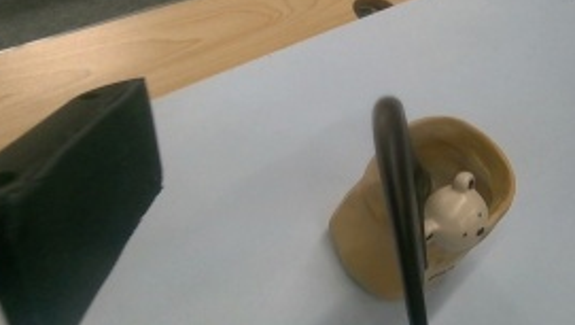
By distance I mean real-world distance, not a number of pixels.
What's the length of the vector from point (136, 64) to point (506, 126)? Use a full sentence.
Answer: The vector from point (136, 64) to point (506, 126) has a length of 29.0 cm.
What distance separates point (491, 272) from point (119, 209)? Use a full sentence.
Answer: From point (491, 272) to point (119, 209) it is 26.1 cm.
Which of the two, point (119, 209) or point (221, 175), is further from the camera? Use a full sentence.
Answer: When point (119, 209) and point (221, 175) are compared by camera distance, the farther is point (221, 175).
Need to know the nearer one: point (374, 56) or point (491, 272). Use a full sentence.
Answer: In this photo, of point (374, 56) and point (491, 272), the one closer to the camera is point (491, 272).
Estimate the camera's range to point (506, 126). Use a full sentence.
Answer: Point (506, 126) lies at roughly 35.3 cm from the camera.
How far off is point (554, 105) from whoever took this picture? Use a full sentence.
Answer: In this image, the depth of point (554, 105) is roughly 37.7 cm.
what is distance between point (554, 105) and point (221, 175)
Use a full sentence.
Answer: Point (554, 105) and point (221, 175) sit about 29.4 cm from each other.
